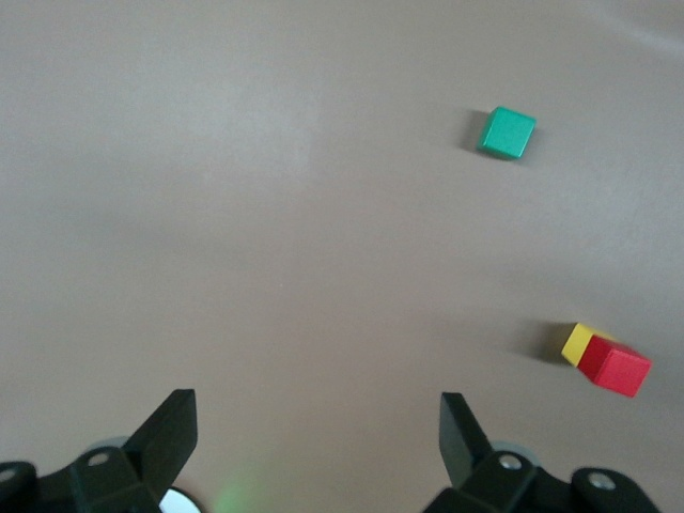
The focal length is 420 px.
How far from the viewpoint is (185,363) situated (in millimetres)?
652

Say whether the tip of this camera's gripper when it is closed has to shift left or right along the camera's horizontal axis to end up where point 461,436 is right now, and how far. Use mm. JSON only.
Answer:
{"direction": "right", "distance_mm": 45}

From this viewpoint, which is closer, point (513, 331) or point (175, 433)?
point (175, 433)

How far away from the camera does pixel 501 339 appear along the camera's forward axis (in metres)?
0.589

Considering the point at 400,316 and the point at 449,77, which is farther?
the point at 400,316

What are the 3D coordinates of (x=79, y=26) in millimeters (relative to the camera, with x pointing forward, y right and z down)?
(580, -375, -332)

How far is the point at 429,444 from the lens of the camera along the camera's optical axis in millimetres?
627

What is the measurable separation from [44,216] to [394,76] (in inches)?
22.36

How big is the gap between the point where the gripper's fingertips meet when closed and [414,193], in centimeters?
44.4

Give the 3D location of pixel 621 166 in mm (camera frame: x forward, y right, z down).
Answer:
(531, 358, -123)

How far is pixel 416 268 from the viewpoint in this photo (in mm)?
585

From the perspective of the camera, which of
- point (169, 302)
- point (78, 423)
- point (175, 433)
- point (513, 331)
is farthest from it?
point (78, 423)

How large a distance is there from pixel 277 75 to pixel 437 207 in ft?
0.929

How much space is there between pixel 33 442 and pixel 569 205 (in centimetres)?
94.1

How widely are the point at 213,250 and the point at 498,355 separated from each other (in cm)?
44.3

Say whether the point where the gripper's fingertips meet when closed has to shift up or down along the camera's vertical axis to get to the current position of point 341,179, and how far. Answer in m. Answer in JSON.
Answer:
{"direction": "up", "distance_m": 0.176}

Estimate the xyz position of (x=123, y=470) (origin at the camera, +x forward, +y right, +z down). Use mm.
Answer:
(100, -54, 51)

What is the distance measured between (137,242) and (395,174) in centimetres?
40.0

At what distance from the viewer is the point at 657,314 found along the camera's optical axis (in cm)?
55.9

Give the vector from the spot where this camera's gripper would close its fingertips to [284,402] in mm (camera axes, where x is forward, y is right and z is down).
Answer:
(479, -83, 157)

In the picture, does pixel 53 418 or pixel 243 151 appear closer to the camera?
pixel 243 151

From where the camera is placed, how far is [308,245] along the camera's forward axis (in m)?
0.597

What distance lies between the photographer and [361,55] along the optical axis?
1.784 ft

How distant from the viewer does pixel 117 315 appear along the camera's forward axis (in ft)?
2.139

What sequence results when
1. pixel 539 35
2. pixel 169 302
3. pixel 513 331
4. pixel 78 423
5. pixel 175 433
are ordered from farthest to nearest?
pixel 78 423 → pixel 169 302 → pixel 513 331 → pixel 539 35 → pixel 175 433

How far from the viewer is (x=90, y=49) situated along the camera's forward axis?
58.4cm

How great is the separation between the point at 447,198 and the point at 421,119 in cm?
11.1
